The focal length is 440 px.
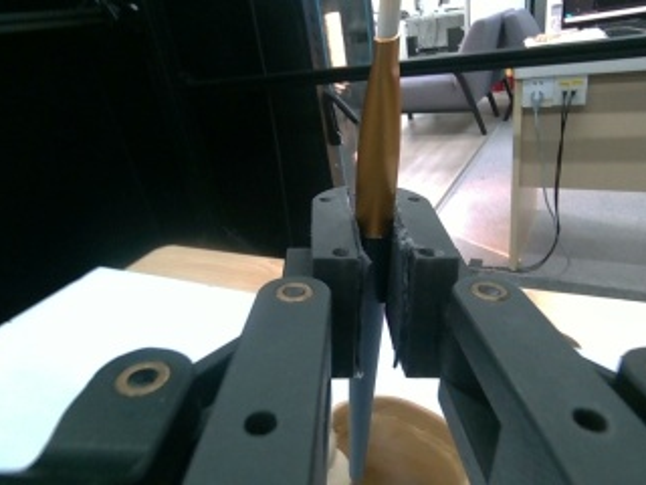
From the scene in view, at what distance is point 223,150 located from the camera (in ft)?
4.850

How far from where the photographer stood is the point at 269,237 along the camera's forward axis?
62.13 inches

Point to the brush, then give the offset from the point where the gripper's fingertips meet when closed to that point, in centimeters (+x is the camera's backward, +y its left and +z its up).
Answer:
(378,130), offset (2.2, 0.2, 2.9)

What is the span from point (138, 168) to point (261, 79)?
508 mm

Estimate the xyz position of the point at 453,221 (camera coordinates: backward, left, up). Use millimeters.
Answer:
(-1998, -602, 98)

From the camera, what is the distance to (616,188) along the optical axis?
128.1cm

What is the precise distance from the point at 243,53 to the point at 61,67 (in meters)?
0.477

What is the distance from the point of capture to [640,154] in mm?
1208

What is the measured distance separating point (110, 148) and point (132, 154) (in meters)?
0.079

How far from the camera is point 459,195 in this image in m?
2.234

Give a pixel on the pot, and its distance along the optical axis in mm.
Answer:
(400, 441), 223 mm

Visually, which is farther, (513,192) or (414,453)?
(513,192)

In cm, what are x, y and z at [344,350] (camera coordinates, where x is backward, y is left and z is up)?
(-8.9, -0.4, -2.2)

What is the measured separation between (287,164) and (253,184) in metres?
0.142

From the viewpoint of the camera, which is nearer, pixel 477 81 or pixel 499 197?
pixel 499 197

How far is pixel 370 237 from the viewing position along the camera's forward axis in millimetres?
99

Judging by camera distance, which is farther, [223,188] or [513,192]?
[223,188]

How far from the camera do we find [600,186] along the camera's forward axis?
129.7 centimetres

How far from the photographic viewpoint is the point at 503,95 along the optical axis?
3.549m
